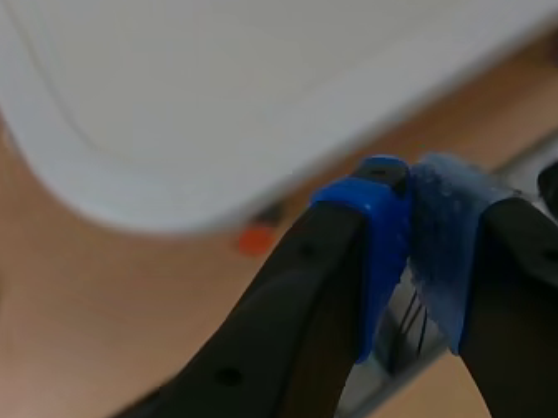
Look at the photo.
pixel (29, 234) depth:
19 inches.
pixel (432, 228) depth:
5 inches.
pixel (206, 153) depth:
9 inches.
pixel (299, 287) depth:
3 inches.
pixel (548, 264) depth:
3 inches.
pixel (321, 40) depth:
9 inches.
